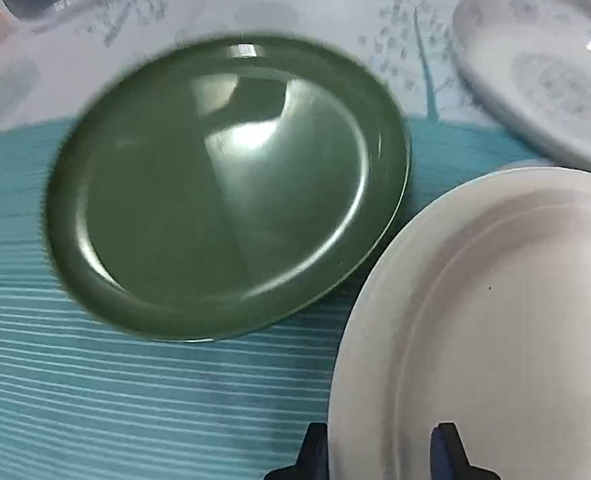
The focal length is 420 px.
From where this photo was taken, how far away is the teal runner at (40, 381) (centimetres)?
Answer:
15.2 centimetres
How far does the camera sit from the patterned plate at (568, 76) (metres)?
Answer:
0.233 metres
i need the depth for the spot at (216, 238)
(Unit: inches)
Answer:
6.8 inches
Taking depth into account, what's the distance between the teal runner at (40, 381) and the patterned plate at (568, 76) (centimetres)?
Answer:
35.6 centimetres
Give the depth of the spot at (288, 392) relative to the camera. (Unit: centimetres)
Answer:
14.6 centimetres
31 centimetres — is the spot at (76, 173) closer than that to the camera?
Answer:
Yep
